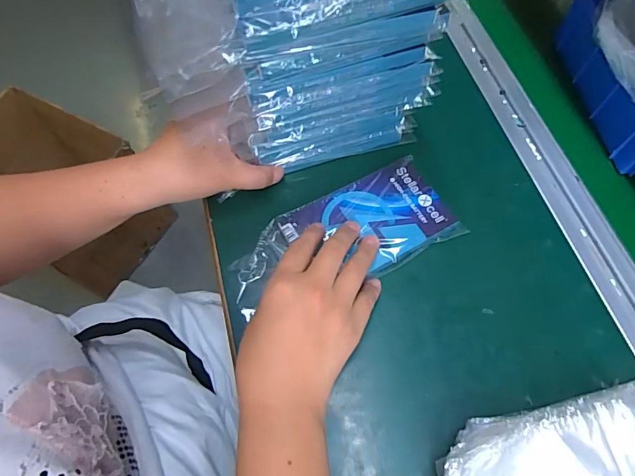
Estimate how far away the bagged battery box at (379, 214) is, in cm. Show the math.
Endpoints: (236, 305), (447, 208)
Real size ~ 19.7 cm
Size in pixels = sqrt((447 - 236)**2 + (305 - 208)**2) = 232 px
Focal length ~ 410 px
Distance = focal length * real size / size in pixels = 410 * 19.7 / 232 = 34.8 cm
